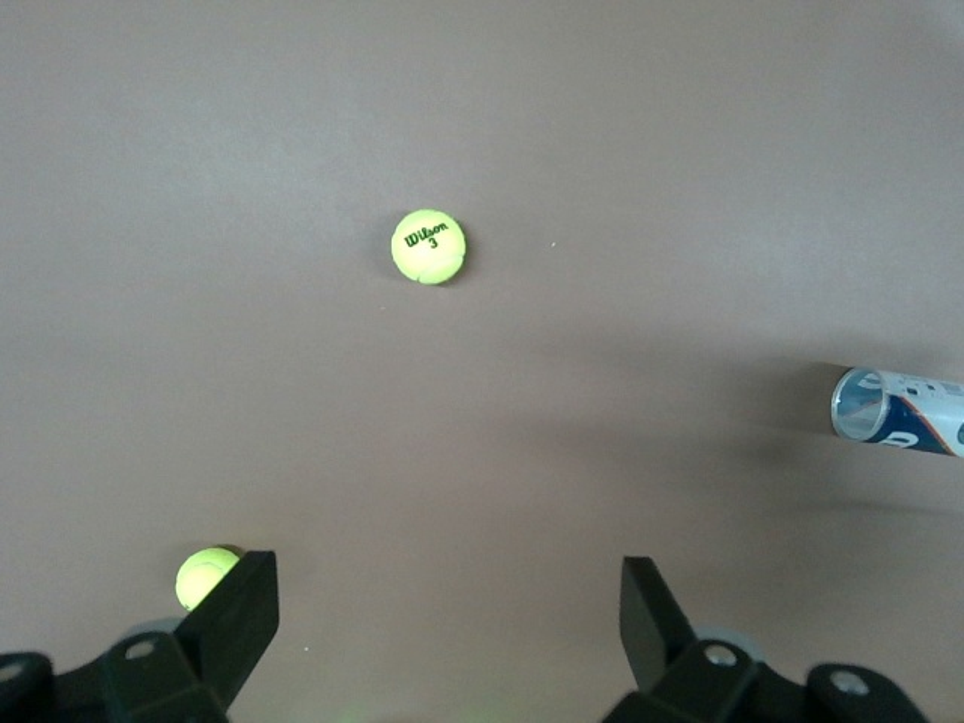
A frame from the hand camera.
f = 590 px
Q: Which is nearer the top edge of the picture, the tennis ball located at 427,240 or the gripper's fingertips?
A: The tennis ball located at 427,240.
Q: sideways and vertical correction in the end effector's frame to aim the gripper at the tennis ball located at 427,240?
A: Left: 4.4 centimetres and up: 14.4 centimetres.
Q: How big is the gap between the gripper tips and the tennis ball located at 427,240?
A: 40.2 centimetres.
